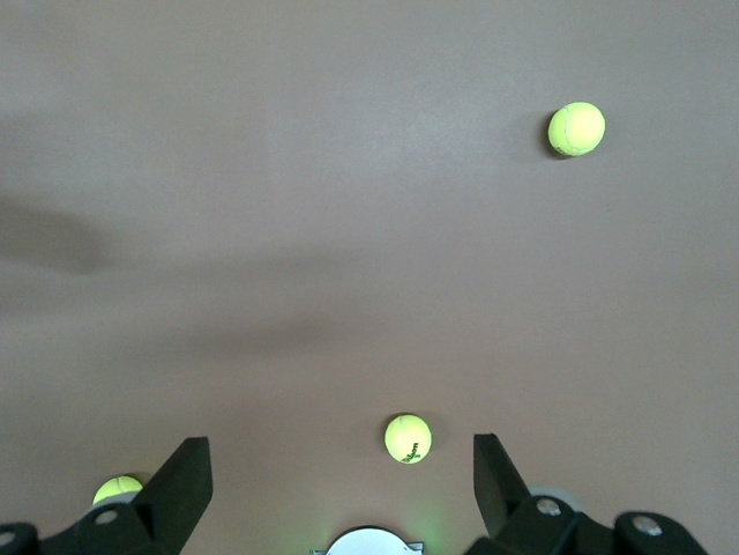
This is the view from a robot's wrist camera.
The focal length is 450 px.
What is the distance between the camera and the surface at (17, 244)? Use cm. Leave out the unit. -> 61.5
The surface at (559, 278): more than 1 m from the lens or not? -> No.
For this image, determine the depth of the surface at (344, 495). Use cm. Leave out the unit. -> 71.2
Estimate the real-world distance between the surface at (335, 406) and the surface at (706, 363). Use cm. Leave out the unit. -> 57.1
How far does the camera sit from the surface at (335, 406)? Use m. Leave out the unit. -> 0.679
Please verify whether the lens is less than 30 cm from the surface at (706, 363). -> No.
